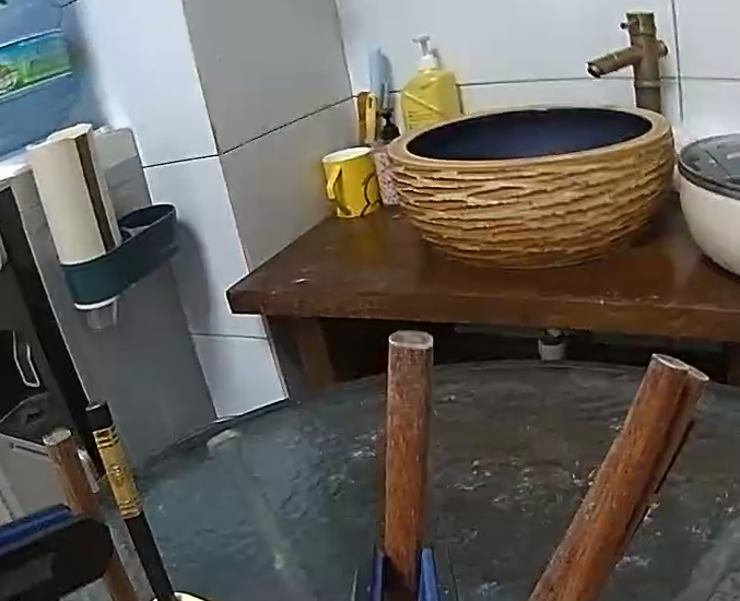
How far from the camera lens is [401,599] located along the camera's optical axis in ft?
0.379

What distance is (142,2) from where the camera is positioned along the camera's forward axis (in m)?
0.868

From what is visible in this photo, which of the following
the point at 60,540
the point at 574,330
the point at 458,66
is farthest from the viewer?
the point at 458,66

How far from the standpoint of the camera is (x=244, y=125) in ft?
3.217

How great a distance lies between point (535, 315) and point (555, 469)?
0.970ft

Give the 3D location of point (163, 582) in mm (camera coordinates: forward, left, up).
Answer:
(215, 74, -98)

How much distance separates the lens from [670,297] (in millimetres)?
682

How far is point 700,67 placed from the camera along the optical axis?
3.087ft

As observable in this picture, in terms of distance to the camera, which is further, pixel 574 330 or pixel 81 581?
pixel 574 330

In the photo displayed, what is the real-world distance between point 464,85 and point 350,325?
0.489m

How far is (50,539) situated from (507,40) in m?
1.098

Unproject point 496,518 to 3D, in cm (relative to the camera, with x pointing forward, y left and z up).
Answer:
(44.4, -8.8, -15.0)

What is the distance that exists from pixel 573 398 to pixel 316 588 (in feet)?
0.905

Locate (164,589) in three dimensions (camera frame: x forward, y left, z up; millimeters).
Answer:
(215, 74, -100)

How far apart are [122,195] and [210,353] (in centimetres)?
31.3

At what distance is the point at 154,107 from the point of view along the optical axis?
941 mm

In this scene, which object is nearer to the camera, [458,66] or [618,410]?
[618,410]

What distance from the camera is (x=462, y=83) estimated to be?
113.9 cm

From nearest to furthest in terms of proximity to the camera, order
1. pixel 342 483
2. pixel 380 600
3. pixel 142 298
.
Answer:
pixel 380 600
pixel 342 483
pixel 142 298

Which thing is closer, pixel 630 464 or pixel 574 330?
pixel 630 464

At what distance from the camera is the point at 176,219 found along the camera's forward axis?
0.955m

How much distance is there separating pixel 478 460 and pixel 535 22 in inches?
32.08

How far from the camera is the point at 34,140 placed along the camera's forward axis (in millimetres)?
886
